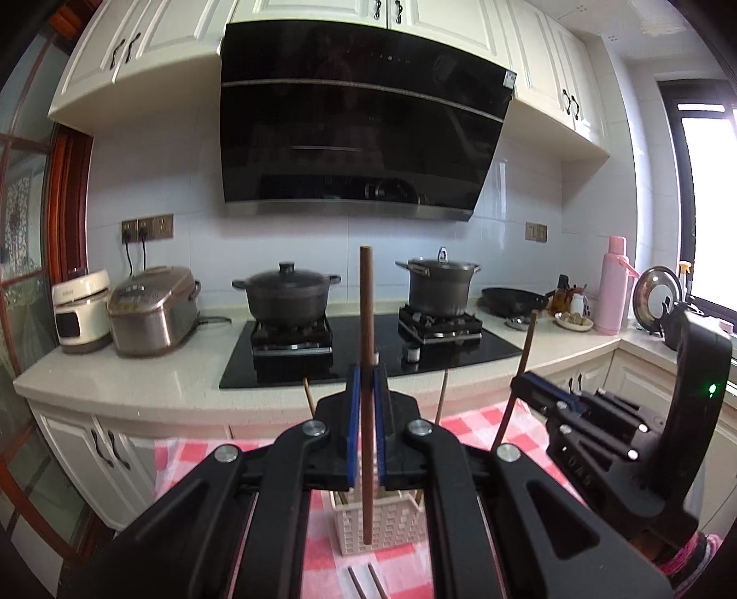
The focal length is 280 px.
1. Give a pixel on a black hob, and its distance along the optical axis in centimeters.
(390,350), 75 cm
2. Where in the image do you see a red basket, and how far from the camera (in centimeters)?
not in the image
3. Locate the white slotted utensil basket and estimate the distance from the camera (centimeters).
(383,525), 26 cm
